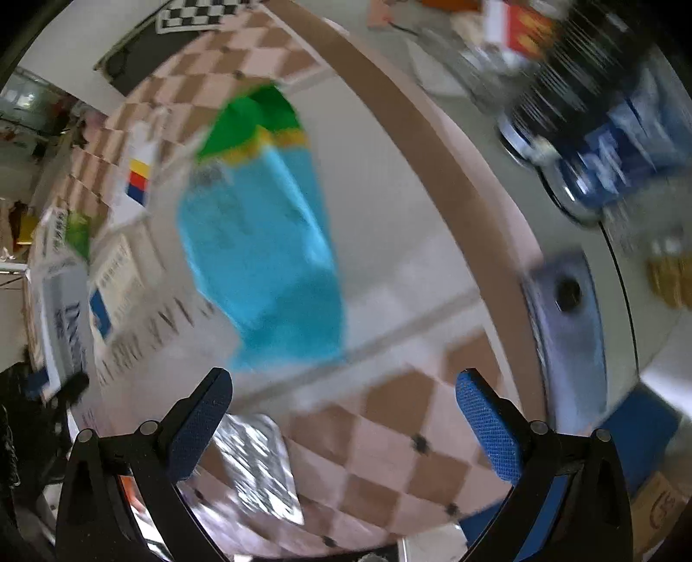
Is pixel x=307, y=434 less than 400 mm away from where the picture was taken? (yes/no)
yes
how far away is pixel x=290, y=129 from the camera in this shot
Somewhere near 172 mm.
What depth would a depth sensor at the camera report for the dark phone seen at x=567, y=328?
Estimated at 146 mm.
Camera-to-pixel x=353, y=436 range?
Estimated at 164 mm.
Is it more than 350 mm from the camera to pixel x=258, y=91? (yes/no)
no
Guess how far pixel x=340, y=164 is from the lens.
Approximately 167 mm.
